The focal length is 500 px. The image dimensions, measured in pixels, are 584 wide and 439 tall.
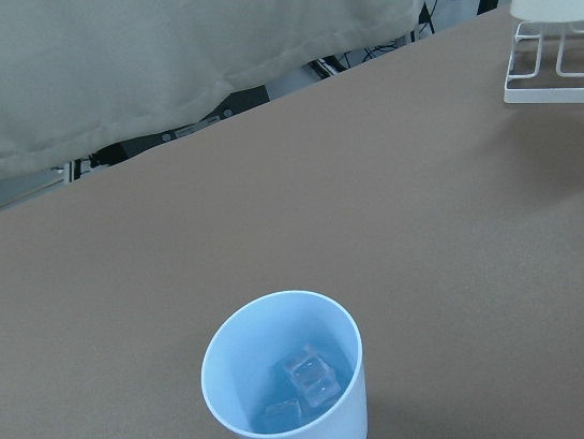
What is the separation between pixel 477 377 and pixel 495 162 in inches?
7.69

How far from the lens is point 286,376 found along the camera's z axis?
28.0cm

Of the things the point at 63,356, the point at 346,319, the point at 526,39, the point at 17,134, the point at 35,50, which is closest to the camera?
the point at 346,319

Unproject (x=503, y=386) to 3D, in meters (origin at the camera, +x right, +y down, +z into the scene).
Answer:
(0.118, 0.093, 0.273)

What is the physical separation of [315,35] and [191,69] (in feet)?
0.936

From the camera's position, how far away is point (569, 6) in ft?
1.209

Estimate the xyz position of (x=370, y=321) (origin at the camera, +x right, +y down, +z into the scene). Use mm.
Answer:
(52, 67, 326)

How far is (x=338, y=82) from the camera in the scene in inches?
22.21

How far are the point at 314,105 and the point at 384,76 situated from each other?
0.276 feet

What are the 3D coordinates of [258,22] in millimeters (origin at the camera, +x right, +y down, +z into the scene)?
(-70, -417, 1072)

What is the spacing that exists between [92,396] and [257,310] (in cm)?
16.0

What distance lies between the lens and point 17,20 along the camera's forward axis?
3.032 feet

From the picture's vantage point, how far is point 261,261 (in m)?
0.392

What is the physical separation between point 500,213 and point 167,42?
0.854 metres

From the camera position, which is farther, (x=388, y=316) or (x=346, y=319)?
(x=388, y=316)

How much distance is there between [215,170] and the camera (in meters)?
0.499

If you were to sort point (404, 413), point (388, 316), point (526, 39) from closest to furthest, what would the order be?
point (404, 413) < point (388, 316) < point (526, 39)

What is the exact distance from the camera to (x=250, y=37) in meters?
1.083

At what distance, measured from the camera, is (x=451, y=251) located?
351 millimetres

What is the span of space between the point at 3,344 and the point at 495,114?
46.0 centimetres

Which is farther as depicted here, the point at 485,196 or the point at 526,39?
the point at 526,39

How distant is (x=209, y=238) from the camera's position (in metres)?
0.427

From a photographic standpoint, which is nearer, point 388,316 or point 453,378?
point 453,378
